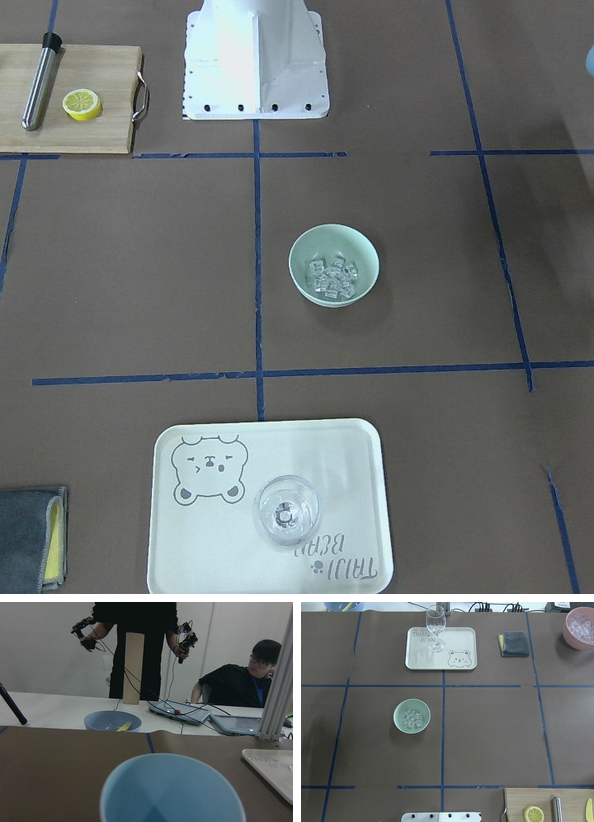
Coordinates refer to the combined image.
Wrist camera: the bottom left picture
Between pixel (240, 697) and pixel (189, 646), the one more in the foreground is pixel (189, 646).
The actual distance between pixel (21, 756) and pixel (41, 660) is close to 203 cm.
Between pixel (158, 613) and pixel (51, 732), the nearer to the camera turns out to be pixel (51, 732).
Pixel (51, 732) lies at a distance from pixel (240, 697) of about 132 cm.
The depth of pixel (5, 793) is 36 cm.
